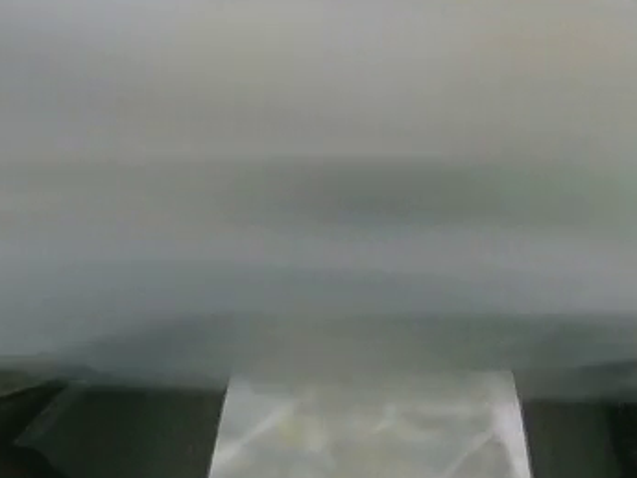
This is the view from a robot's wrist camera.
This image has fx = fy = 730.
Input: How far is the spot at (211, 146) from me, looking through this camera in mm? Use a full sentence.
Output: The distance from the camera to the spot at (211, 146) is 196 mm.
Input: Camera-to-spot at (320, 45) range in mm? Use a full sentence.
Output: In this image, the depth of the spot at (320, 45) is roughly 192 mm.
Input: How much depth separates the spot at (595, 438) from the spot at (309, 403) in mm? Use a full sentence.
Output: The distance from the camera to the spot at (309, 403) exceeds that to the spot at (595, 438) by 152 mm.
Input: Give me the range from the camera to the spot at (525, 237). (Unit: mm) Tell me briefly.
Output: The spot at (525, 237) is at a depth of 207 mm.
